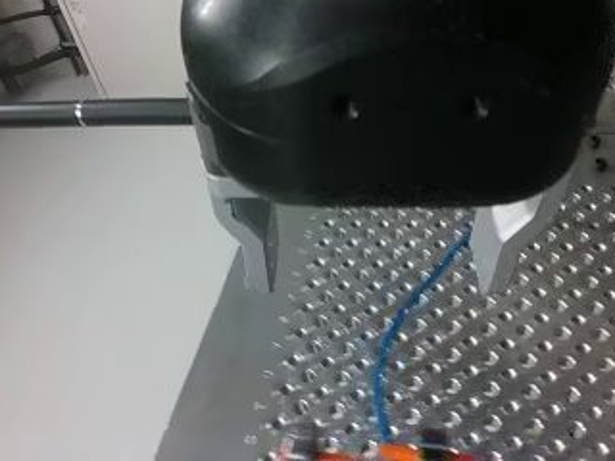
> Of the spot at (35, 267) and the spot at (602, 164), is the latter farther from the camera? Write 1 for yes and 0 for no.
0
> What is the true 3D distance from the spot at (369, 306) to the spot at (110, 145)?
It's about 1.705 meters.
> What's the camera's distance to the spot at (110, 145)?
It's about 1.901 meters away.
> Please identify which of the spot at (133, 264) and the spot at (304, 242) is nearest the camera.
The spot at (304, 242) is closer.
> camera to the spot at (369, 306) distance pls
0.363 meters.
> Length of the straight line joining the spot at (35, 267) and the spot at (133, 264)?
It comes to 0.265 meters.
